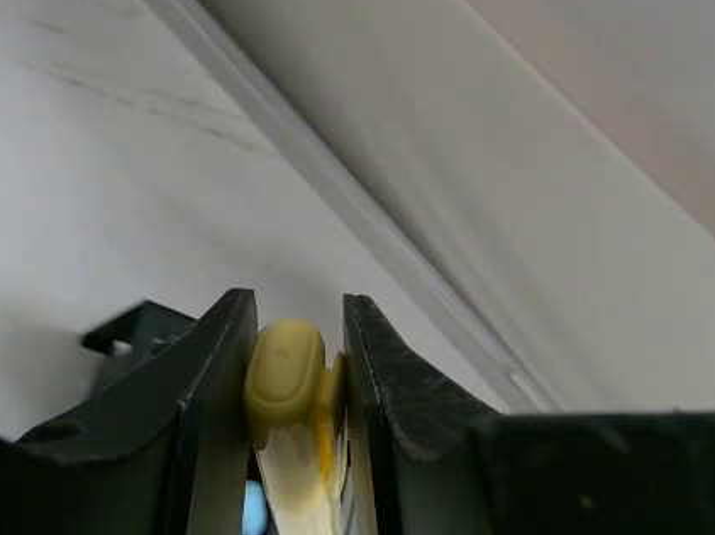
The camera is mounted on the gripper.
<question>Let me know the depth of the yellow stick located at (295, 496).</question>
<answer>14.9 cm</answer>
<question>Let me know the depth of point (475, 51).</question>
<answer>40.8 cm</answer>
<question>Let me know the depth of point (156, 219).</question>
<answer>42.6 cm</answer>
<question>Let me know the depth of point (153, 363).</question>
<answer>10.0 cm</answer>
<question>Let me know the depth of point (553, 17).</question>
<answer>36.6 cm</answer>
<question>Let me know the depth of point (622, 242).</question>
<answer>44.0 cm</answer>
